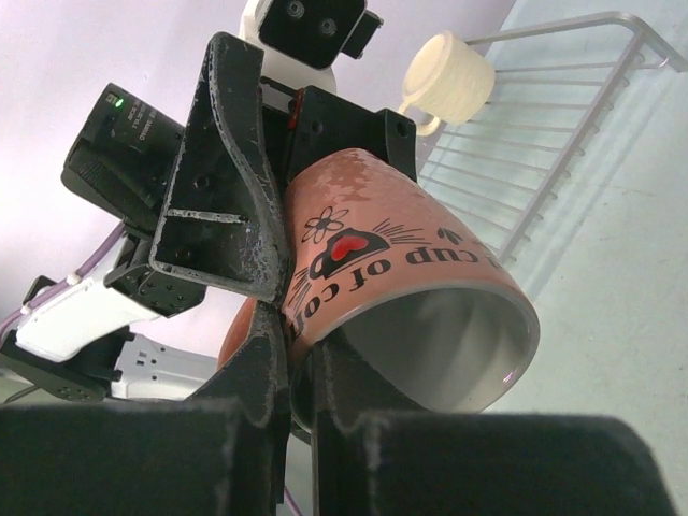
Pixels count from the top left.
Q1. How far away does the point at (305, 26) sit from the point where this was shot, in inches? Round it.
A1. 9 inches or so.

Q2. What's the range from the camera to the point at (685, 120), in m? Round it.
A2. Around 0.44 metres.

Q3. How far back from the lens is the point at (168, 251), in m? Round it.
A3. It's roughly 0.18 metres from the lens.

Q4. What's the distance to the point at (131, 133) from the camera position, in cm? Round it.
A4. I'd say 24 centimetres.

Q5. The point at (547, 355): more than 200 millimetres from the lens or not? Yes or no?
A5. yes

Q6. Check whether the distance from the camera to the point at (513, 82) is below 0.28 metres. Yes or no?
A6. no

